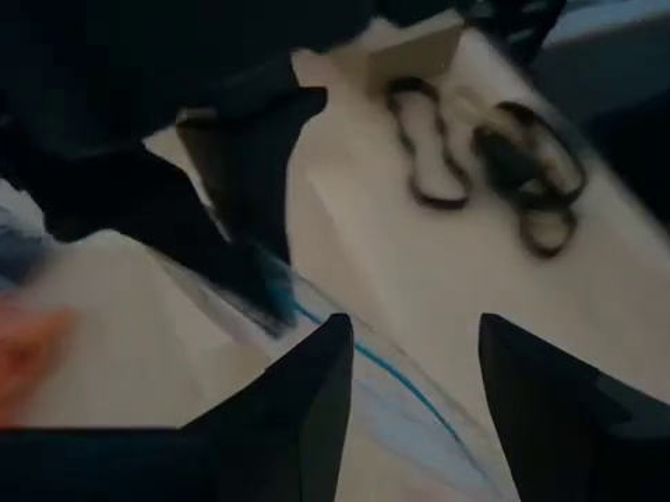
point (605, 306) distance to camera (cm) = 32.0
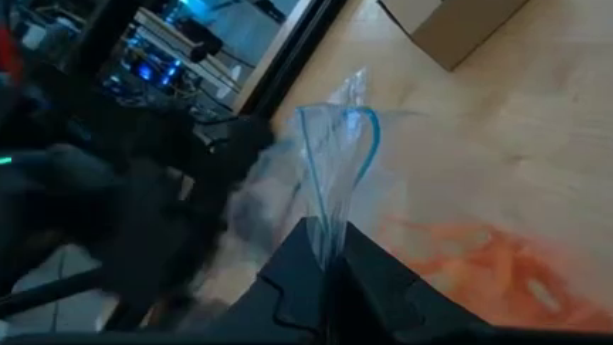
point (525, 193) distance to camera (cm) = 28.3
